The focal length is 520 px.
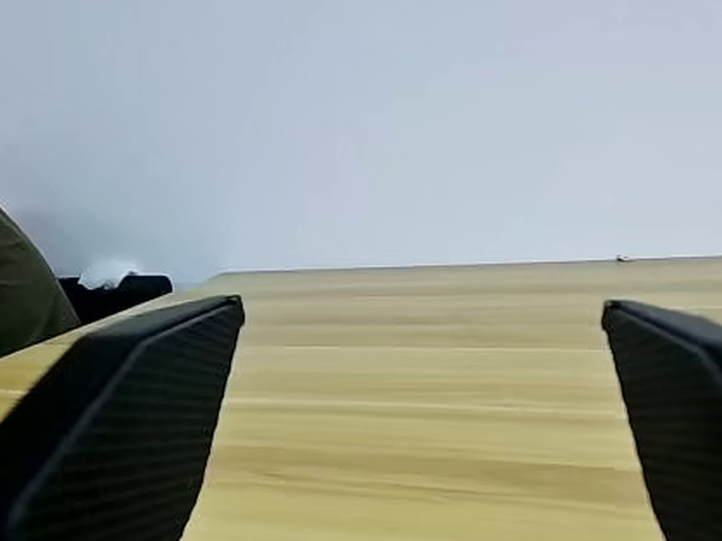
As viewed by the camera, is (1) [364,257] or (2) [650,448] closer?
(2) [650,448]

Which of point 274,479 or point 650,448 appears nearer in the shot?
point 650,448

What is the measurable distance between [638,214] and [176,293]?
69.0 centimetres

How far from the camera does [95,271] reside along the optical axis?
0.968m

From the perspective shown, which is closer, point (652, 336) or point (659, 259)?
point (652, 336)

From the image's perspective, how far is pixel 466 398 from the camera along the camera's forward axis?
0.407 meters

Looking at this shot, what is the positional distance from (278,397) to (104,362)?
1.279 ft

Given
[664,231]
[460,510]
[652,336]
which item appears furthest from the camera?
[664,231]

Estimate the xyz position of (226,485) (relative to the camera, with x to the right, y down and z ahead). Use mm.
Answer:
(-83, 134, 336)

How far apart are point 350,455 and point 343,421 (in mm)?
45

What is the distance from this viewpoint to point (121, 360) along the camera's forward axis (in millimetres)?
67

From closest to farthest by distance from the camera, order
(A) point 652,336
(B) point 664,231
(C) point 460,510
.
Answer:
(A) point 652,336, (C) point 460,510, (B) point 664,231

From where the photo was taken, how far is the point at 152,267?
0.928m

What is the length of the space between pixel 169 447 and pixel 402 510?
24.8 centimetres

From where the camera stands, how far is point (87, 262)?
3.178ft

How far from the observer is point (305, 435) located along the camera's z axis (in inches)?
15.01

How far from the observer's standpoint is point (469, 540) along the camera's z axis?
266mm

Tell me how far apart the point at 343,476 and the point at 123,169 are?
0.735m

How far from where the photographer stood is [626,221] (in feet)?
2.161

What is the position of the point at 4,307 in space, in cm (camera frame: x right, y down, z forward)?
(-47.3, 4.9, 73.8)

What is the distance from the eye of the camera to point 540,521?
0.272 metres

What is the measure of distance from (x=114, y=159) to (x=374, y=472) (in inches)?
29.79

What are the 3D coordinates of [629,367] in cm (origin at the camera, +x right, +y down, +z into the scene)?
(4.6, 1.7, 8.6)
